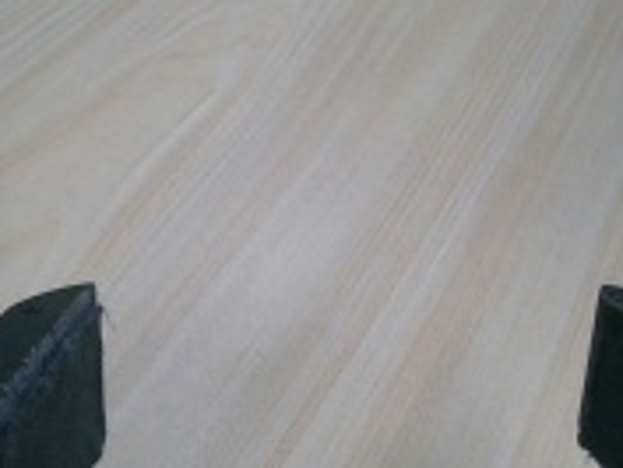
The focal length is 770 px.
(1) Give me the range from the camera to the surface at <79, 26>.
[A] 27.4 centimeters [B] 15.8 centimeters
Solution: A
(2) Distance from camera to the surface at <156, 339>: does it exceed 40 centimeters?
[A] No [B] Yes
Solution: A
(3) Which is the closer of the two, the surface at <480, 188> or the surface at <526, 54>?
[A] the surface at <526, 54> [B] the surface at <480, 188>
Solution: B
